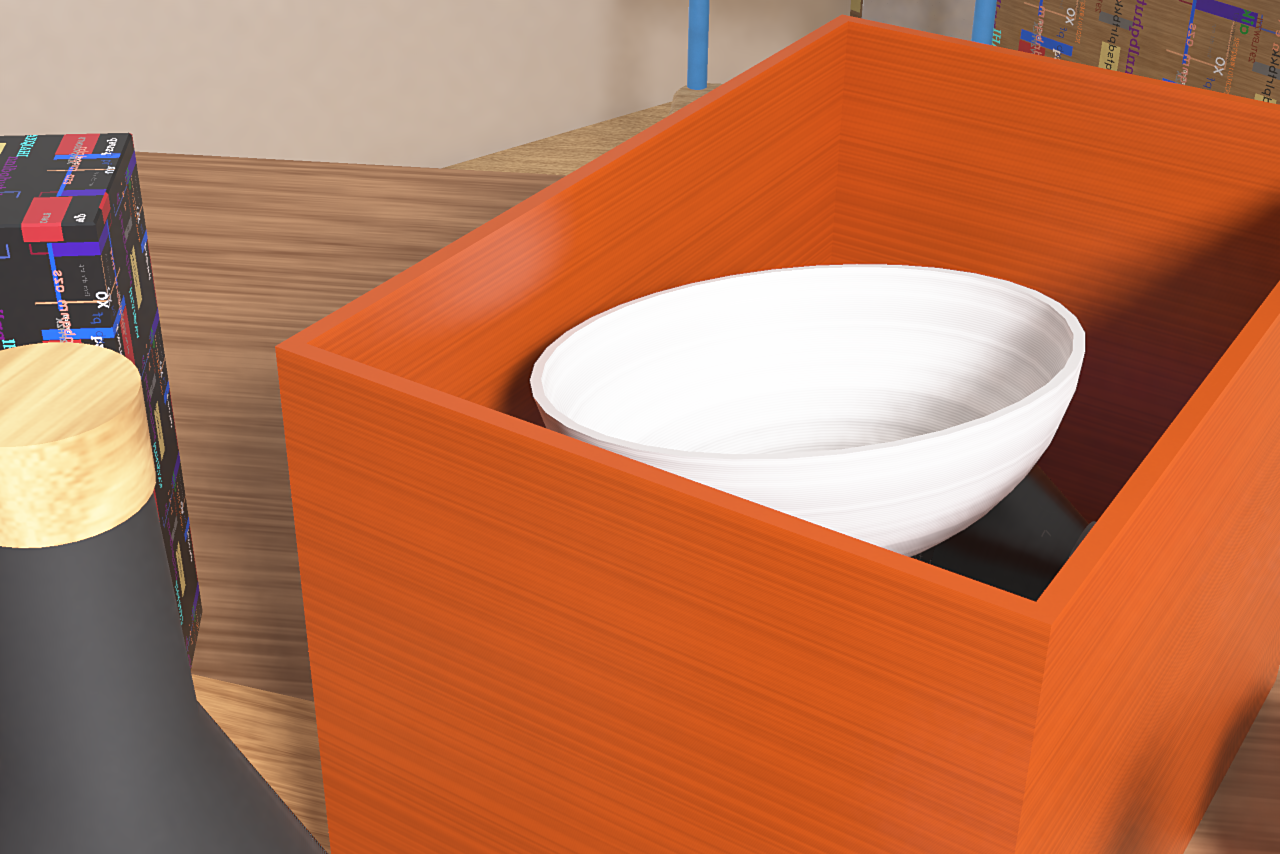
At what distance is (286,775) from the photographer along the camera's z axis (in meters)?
0.628

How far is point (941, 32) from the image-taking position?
284.8cm

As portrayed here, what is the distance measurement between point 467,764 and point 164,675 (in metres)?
0.198

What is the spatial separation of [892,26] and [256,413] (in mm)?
359

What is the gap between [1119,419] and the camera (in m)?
0.659

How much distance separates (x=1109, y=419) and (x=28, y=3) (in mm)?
2452

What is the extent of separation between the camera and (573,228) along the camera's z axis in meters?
0.529

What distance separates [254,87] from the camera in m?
3.058

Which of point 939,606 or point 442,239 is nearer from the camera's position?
point 939,606

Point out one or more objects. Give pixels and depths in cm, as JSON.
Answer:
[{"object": "bowl", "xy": [828, 391], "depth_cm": 54.6}]

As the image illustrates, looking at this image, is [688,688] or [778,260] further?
[778,260]

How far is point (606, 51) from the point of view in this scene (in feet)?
11.545

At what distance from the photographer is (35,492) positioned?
252 millimetres

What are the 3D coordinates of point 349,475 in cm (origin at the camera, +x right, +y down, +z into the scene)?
(-7.2, 1.2, 44.4)

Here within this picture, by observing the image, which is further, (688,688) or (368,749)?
(368,749)

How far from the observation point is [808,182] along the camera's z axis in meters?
0.659

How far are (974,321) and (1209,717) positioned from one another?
149mm

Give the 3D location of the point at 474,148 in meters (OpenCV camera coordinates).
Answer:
(-0.314, -0.529, 3.412)
